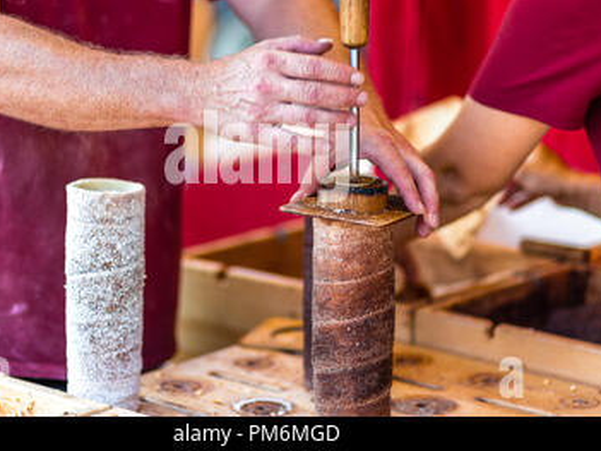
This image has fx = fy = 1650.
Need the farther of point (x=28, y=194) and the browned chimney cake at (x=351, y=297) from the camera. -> point (x=28, y=194)
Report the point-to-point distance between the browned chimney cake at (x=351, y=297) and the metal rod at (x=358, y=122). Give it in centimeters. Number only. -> 19
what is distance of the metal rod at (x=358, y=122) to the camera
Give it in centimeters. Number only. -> 172
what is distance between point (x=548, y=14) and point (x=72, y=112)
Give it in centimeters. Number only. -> 54
